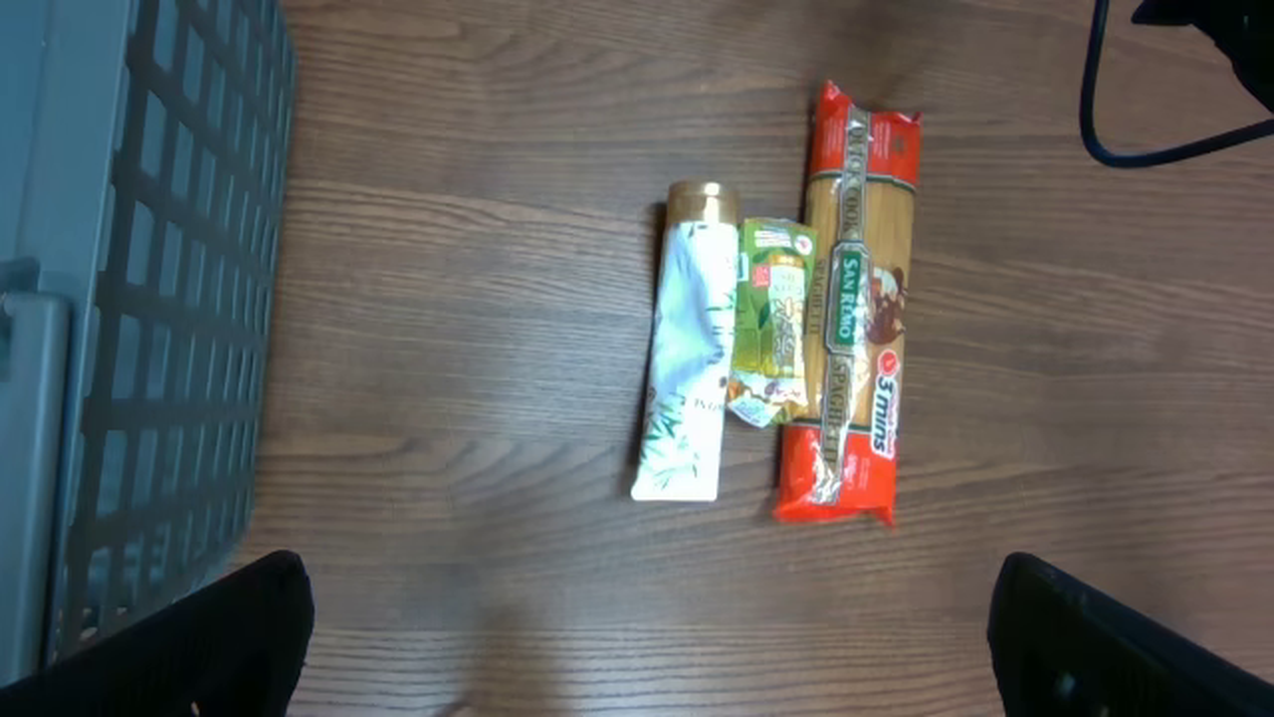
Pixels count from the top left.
The true width of the green packet is 44 mm.
The span of the green packet along its longest direction is 138 mm.
The scene depth at the green packet is 428 mm.
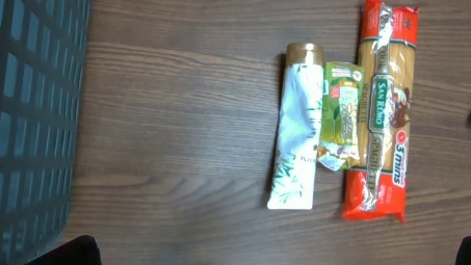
The scene depth at the green packet at (338, 156) is 428 mm.
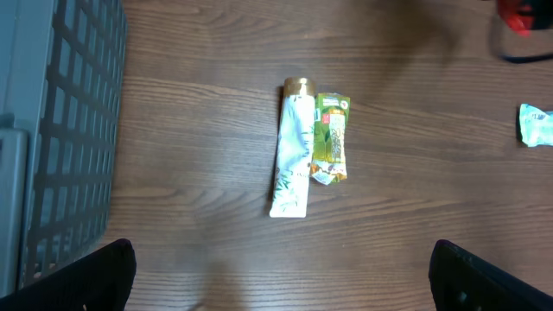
The scene depth at the teal packet at (534, 119) is 544 mm.
